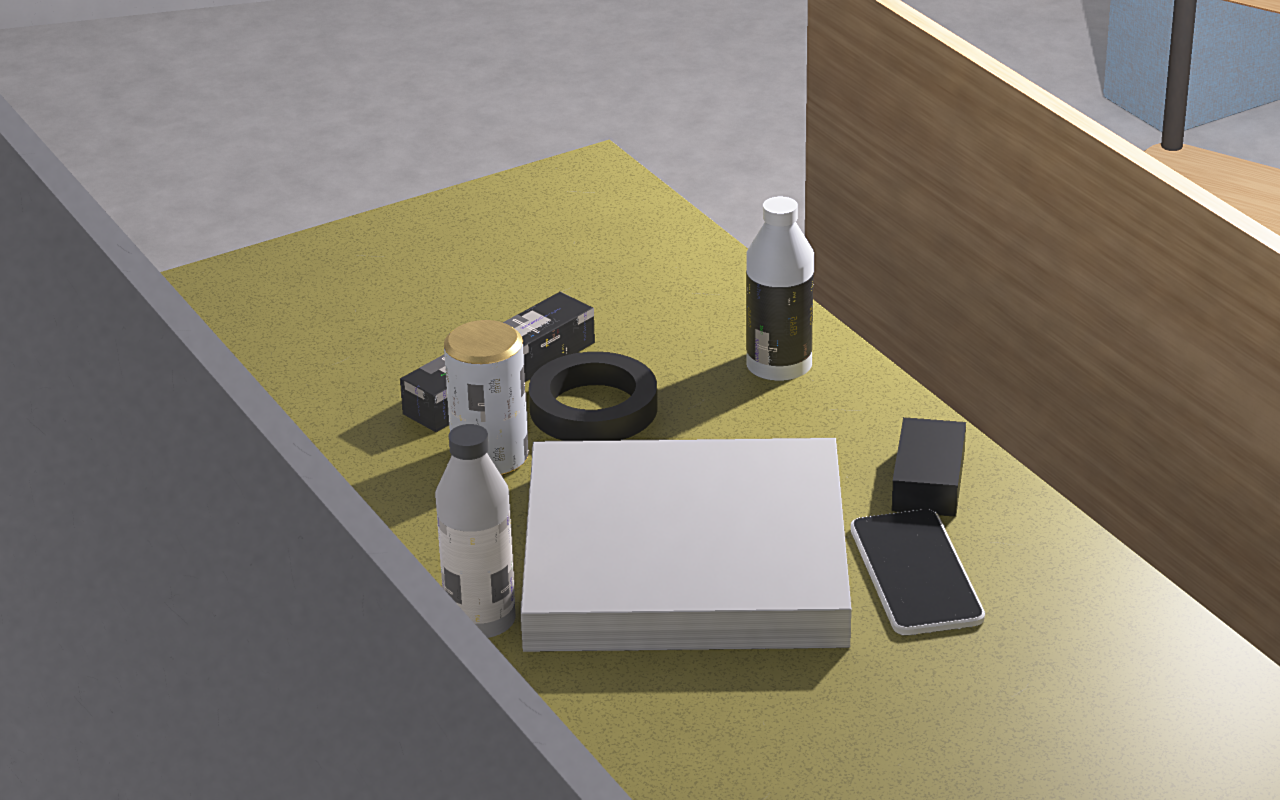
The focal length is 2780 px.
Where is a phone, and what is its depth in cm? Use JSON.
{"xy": [917, 572], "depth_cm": 223.7}
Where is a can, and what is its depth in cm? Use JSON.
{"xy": [489, 387], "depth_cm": 232.3}
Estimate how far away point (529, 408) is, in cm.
246.5
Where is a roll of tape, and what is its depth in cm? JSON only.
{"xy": [593, 420], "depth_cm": 240.3}
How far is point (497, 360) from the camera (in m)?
2.31
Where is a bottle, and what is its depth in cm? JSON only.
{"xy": [779, 295], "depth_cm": 244.6}
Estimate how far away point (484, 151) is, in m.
4.63
